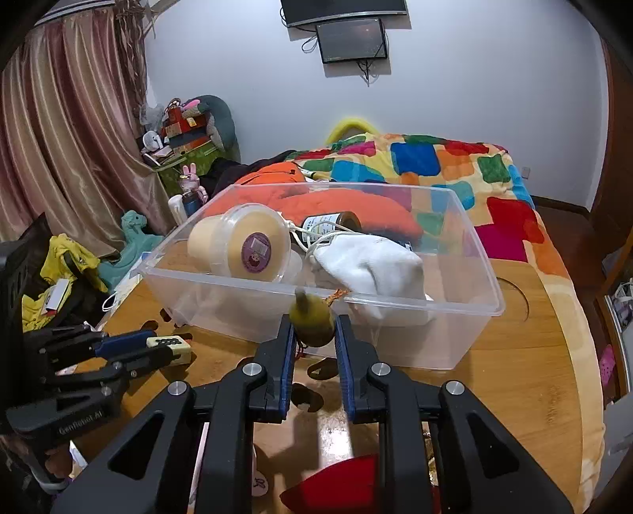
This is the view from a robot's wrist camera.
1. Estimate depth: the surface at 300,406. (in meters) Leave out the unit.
0.146
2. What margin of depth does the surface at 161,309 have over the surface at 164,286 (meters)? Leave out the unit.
0.065
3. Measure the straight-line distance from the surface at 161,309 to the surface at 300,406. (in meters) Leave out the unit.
0.192
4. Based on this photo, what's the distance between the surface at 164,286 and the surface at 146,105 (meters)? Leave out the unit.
2.189
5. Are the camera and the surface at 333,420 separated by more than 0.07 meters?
yes
